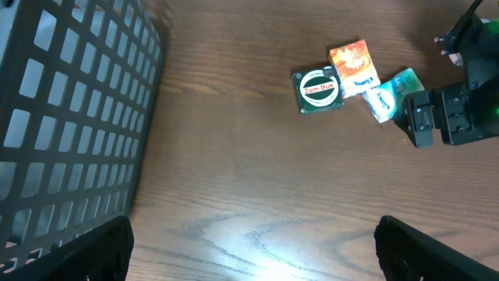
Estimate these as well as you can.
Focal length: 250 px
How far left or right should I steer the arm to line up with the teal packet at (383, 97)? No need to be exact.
right by 7 in
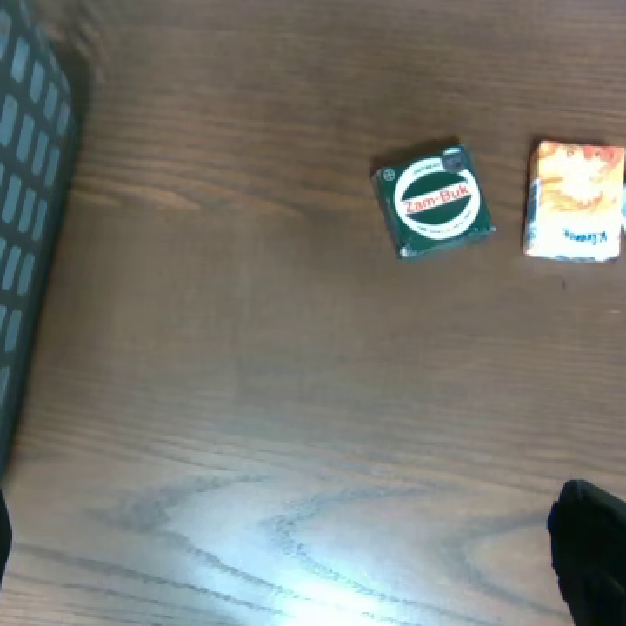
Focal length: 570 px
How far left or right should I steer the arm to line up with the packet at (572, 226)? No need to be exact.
right by 8 in
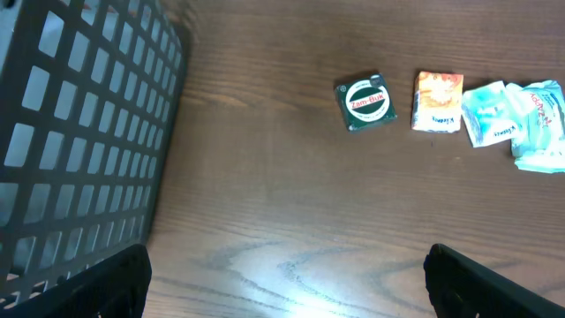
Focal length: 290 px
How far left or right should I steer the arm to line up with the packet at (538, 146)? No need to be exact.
right by 12 in
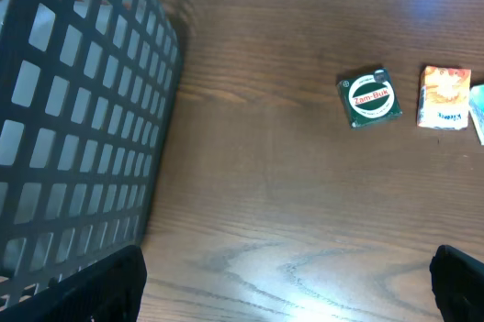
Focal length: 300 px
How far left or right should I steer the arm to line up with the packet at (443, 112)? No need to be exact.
right by 8 in
